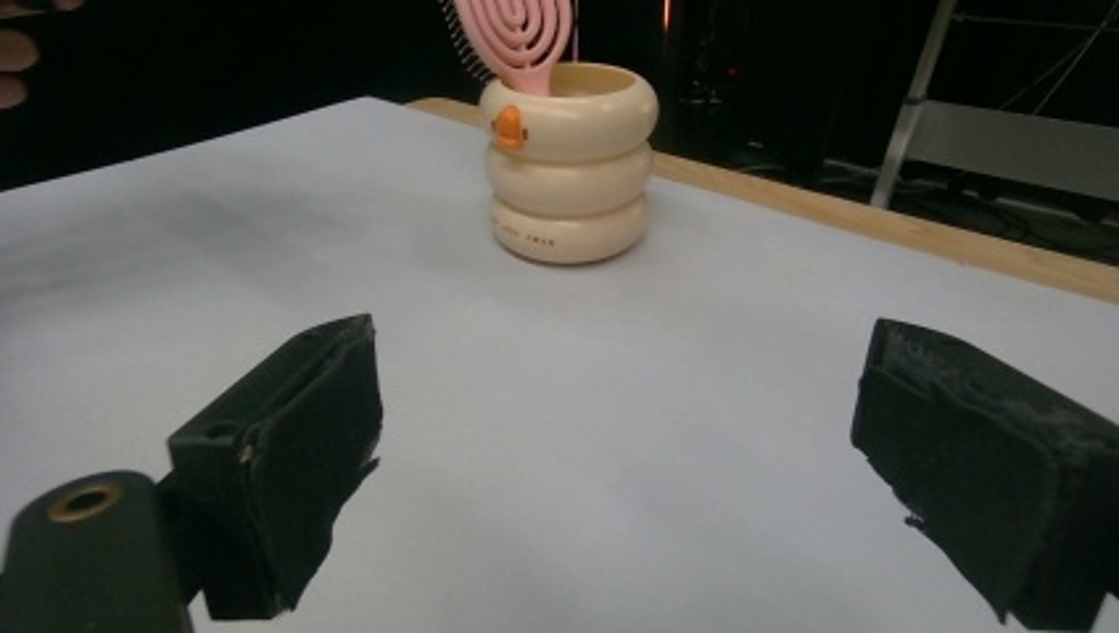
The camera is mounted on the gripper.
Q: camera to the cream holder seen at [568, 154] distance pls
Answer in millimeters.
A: Looks like 302 mm.
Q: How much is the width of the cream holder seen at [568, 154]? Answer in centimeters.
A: Looks like 9.4 cm.
